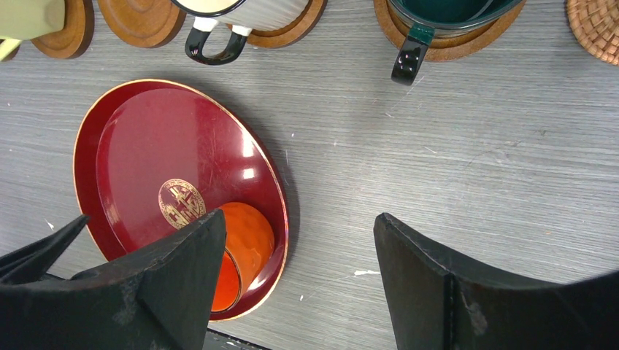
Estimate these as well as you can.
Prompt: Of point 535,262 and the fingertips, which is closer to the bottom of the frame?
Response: point 535,262

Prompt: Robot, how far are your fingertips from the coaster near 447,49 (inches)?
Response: 7.5

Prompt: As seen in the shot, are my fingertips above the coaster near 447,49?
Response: no

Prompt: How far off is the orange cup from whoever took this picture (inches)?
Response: 12.1

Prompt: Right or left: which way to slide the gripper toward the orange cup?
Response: left

